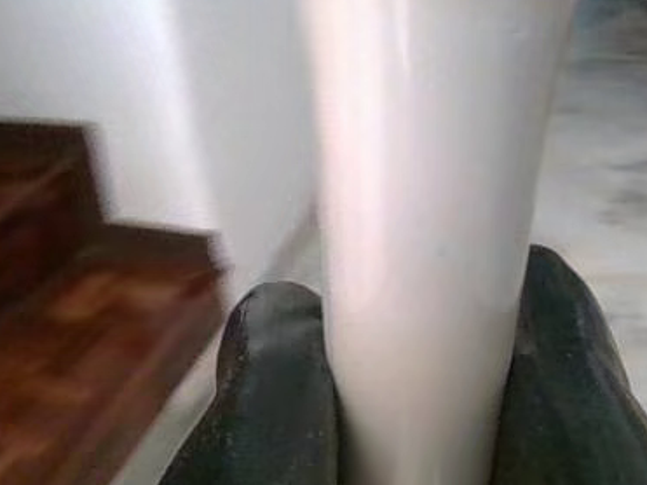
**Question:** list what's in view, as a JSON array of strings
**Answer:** ["white cylindrical object", "two black gripper fingers", "brown wooden steps", "white wall", "pale floor"]

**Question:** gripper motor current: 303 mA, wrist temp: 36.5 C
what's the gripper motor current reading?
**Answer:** 303 mA

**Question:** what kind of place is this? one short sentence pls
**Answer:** It looks like an indoor space with dark reddish-brown wooden steps beside a white wall.

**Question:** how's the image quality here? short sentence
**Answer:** The image is soft and blurry, especially in the background.

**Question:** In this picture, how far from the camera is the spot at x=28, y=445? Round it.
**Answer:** About 85 cm

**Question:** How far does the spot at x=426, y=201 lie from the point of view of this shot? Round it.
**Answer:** About 6 cm

